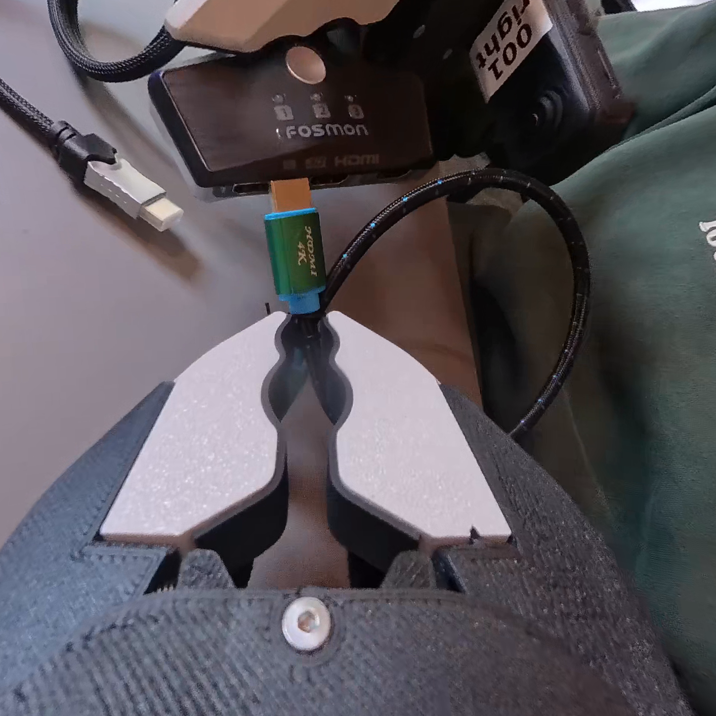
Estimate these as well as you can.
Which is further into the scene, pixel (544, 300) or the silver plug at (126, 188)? pixel (544, 300)
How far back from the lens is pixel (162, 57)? roughly 16 cm
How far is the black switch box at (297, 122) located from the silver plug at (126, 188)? roughly 8 cm
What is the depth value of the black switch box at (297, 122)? roughly 13 cm
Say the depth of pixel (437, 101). roughly 23 cm
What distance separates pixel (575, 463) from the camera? roughly 26 cm
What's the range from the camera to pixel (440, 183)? roughly 15 cm
